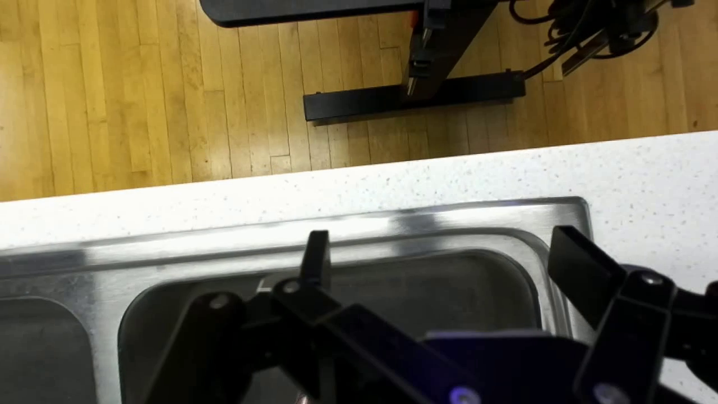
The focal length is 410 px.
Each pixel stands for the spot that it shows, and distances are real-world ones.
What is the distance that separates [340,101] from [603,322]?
111.0 cm

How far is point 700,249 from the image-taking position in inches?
13.84

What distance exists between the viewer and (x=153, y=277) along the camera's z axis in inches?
12.98

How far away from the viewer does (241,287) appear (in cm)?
33.9

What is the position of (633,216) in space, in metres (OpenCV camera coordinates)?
(0.231, 0.012, 0.351)

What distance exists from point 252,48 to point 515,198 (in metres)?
1.087

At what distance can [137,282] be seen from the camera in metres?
0.329

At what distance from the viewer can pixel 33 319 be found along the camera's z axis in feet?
1.107

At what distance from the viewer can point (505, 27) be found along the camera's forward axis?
1.242m

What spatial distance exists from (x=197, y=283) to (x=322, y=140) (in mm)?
932

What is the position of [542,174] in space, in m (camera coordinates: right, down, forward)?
(0.153, -0.024, 0.350)

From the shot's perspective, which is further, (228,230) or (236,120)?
(236,120)

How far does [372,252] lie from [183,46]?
1152 mm

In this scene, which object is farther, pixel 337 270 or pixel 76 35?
pixel 76 35

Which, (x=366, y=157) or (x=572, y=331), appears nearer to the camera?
(x=572, y=331)

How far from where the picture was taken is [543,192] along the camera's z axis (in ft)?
1.147

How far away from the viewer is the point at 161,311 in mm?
345

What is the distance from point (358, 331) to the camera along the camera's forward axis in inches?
3.57

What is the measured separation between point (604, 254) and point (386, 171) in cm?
22.2

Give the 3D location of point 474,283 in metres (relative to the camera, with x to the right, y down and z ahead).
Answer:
(0.097, 0.070, 0.355)

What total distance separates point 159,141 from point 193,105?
0.486 ft
